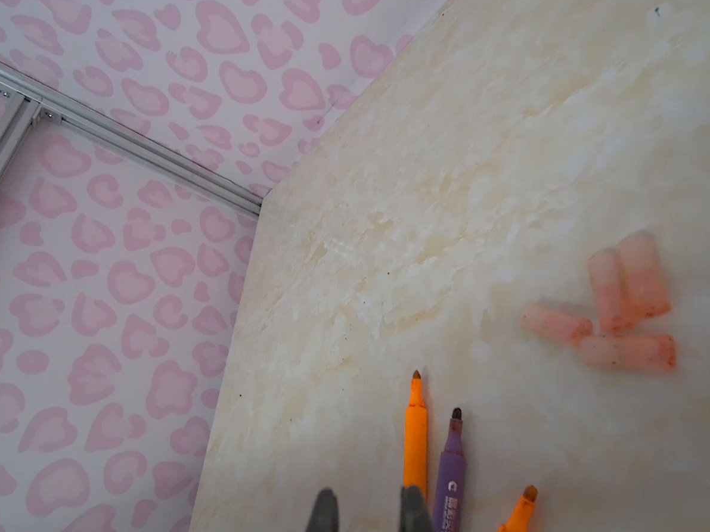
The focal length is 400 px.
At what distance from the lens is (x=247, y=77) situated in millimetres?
625

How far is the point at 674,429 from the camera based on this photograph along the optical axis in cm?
16.6

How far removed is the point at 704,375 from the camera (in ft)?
0.538

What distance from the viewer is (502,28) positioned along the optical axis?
1.185 ft

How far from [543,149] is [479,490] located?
211 mm

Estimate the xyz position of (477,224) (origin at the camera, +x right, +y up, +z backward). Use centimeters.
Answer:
(9.3, 2.9, -30.3)

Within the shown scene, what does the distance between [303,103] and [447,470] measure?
56.5 cm

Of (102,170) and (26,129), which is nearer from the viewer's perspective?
(26,129)

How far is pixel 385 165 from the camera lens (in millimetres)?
450

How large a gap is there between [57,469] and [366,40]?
0.708 metres

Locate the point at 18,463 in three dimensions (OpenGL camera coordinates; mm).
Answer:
(-458, -252, -545)

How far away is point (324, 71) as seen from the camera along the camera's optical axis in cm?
60.0

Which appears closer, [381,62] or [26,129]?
[381,62]

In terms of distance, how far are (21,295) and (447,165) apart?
64.0 centimetres

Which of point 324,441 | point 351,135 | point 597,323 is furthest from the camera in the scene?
point 351,135

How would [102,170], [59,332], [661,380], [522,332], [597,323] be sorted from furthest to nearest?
[102,170]
[59,332]
[522,332]
[597,323]
[661,380]

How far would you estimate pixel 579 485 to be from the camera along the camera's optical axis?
18.7 centimetres

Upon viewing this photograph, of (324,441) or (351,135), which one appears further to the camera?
(351,135)

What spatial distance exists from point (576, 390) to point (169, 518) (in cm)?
66.5

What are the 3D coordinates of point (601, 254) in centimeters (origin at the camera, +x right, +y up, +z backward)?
(13.2, 0.5, -21.1)

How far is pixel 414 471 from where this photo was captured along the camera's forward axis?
10.11 inches

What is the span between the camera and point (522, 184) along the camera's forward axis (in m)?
0.282

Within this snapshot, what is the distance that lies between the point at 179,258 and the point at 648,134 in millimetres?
730
